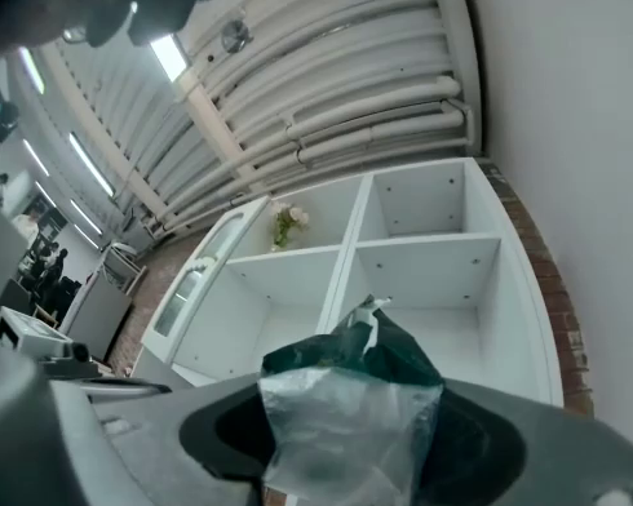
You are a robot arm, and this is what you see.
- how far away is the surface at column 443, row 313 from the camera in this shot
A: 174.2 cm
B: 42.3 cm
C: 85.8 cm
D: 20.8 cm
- B
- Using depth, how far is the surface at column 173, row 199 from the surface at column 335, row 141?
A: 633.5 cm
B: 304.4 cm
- B
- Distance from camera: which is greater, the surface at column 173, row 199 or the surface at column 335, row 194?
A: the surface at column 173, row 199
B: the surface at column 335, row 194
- A
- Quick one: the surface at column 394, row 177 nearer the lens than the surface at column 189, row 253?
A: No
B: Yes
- B
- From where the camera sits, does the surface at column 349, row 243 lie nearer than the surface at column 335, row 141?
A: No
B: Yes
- B
